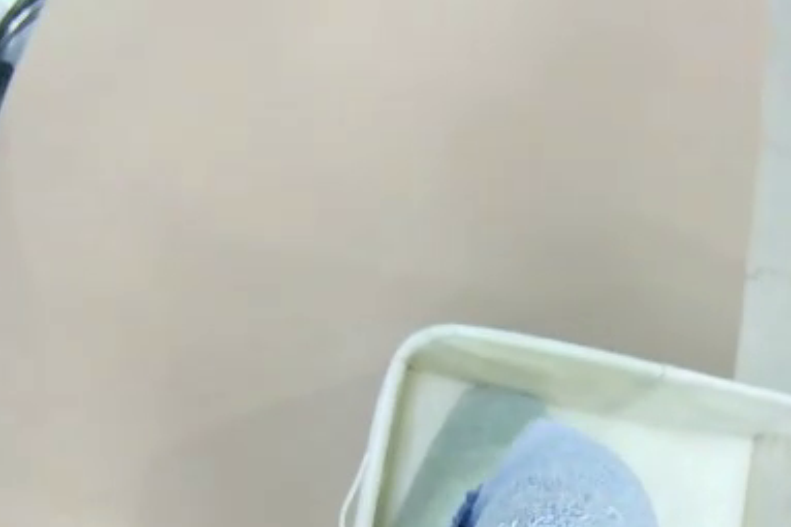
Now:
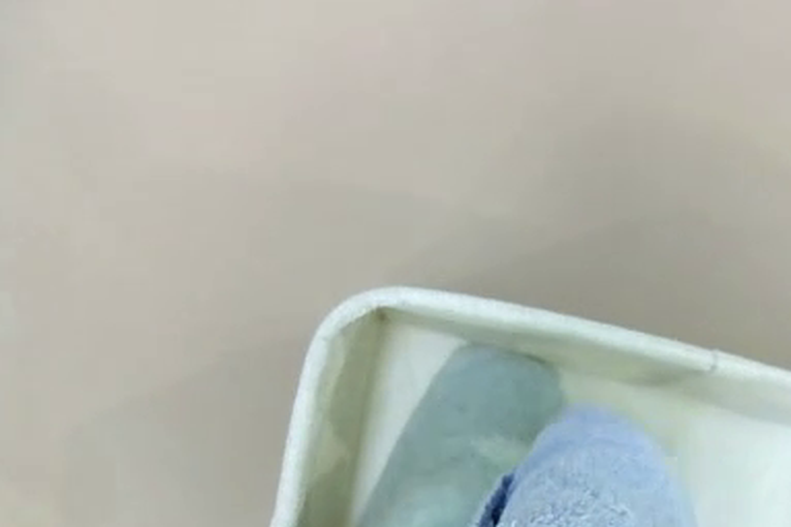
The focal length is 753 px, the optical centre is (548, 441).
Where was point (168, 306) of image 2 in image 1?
[230, 359]
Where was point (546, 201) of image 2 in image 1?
[528, 278]
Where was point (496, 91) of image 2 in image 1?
[487, 195]
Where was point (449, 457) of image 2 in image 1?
[472, 461]
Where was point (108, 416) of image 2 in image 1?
[176, 448]
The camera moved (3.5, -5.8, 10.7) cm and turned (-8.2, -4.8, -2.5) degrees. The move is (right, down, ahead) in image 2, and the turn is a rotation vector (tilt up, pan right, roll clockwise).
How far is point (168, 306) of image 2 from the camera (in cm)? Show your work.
In image 1: (230, 359)
Lens distortion: too large to triangulate
Depth ≈ 36.0 cm
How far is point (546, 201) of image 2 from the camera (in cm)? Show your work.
In image 1: (528, 278)
Lens distortion: too large to triangulate
Depth ≈ 37.8 cm
